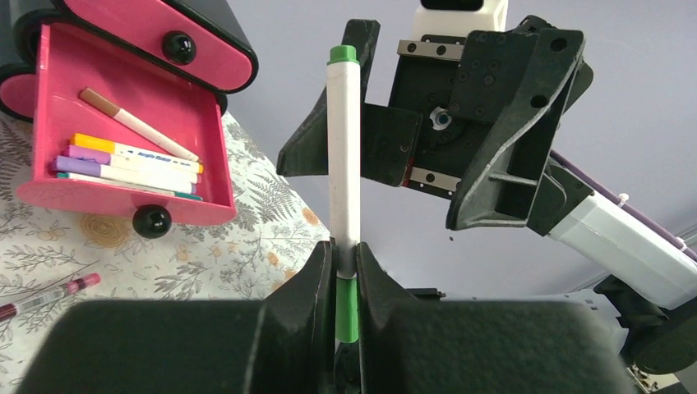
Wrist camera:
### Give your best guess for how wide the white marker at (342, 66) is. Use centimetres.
Looks like 1.3 cm.

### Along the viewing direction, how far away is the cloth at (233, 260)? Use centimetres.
43.5 cm.

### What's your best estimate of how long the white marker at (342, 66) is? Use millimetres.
Around 89 mm long.

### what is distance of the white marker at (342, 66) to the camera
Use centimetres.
Depth: 13.2 cm.

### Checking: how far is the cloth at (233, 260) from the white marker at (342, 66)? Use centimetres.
It comes to 35.6 cm.

